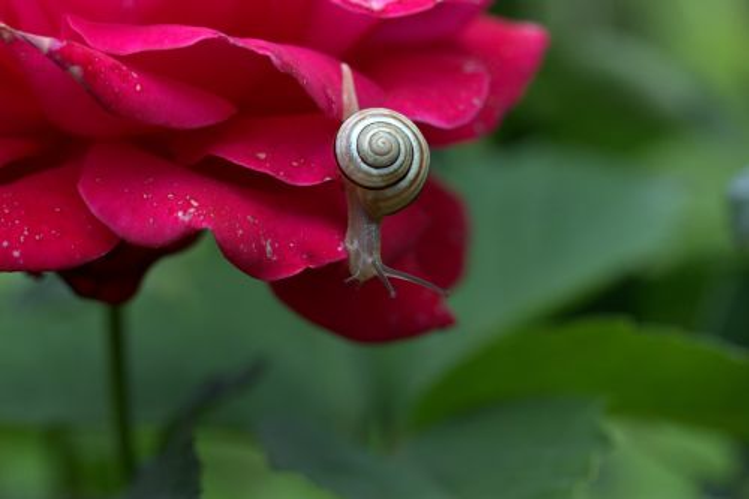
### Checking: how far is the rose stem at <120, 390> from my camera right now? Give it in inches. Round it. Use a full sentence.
The camera is separated from the rose stem at <120, 390> by 15 inches.

